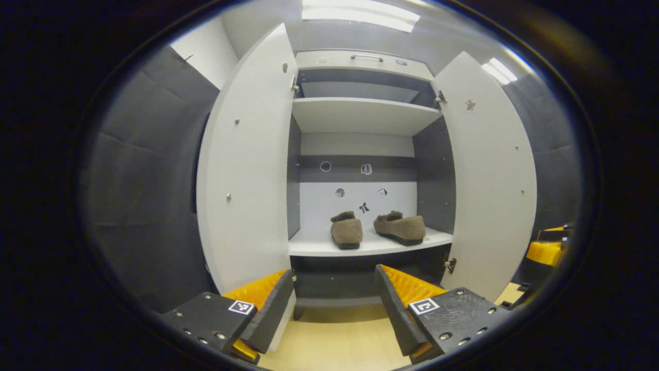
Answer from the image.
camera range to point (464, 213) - 334 millimeters
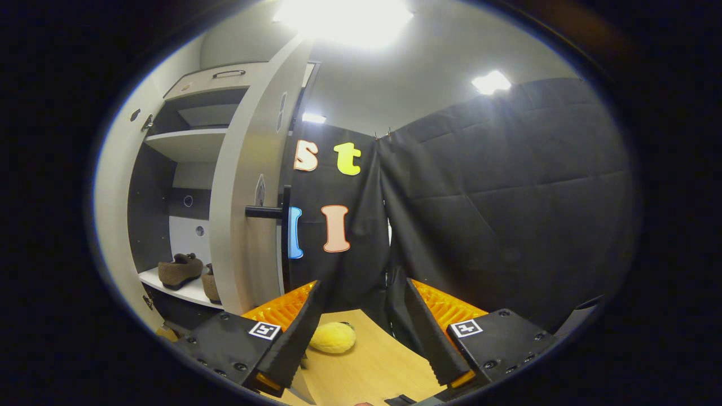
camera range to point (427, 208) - 894 millimeters
